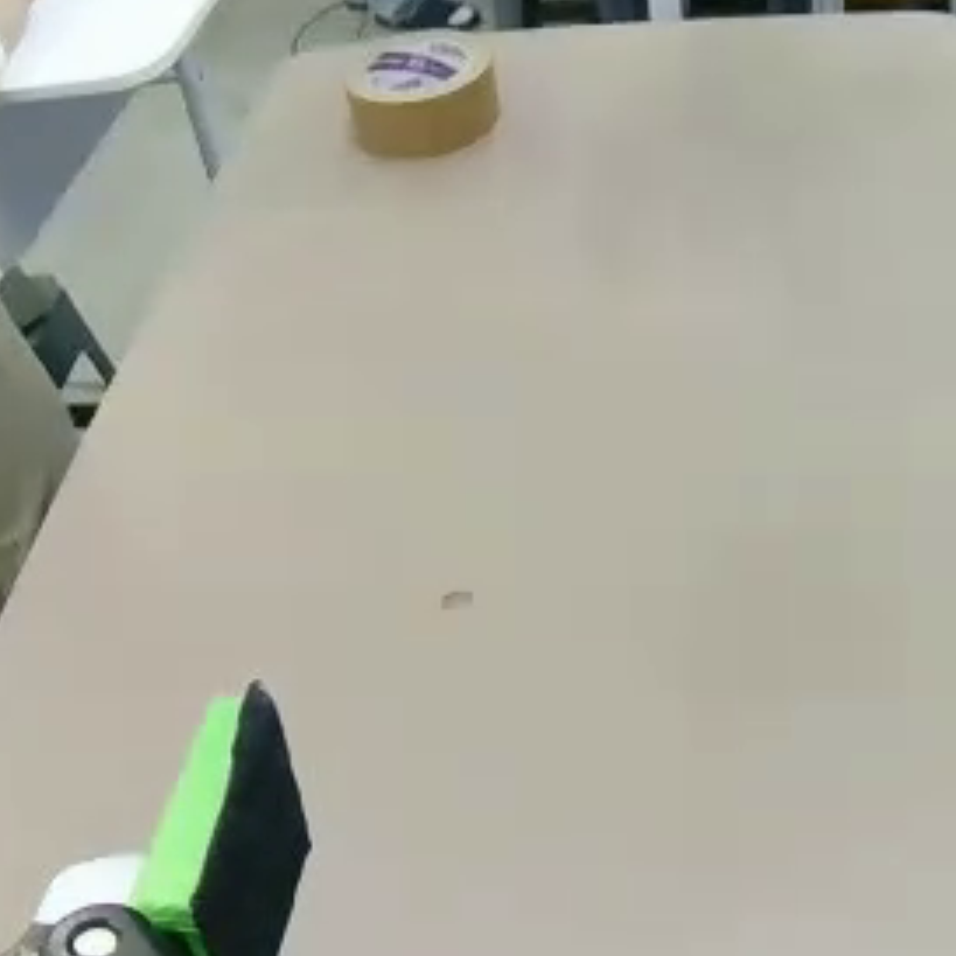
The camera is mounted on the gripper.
The tape roll at pixel <425, 96> measures 10.4 cm across.
Relative to the camera, the tape roll at pixel <425, 96> sits at a depth of 88.8 cm.
